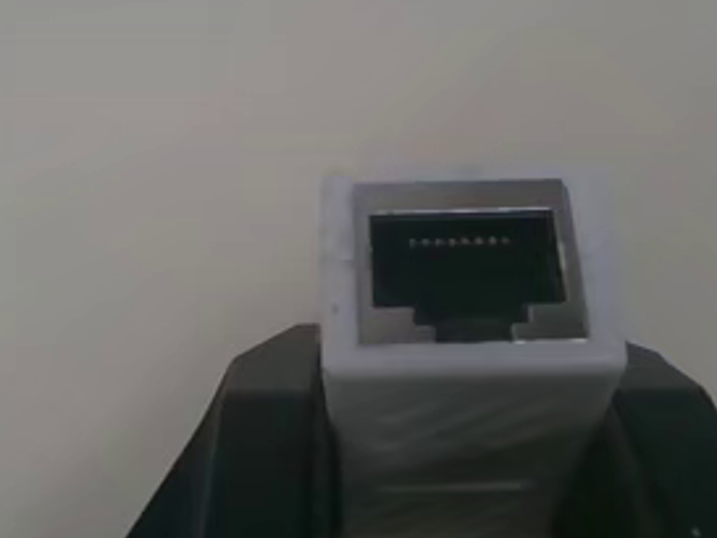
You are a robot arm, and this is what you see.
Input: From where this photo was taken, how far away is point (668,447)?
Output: 0.072m
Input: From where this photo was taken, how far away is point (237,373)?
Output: 0.081m
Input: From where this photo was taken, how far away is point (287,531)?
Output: 0.065m
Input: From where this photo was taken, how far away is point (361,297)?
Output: 0.075m
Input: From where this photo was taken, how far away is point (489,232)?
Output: 0.077m
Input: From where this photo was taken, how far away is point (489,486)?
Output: 0.084m
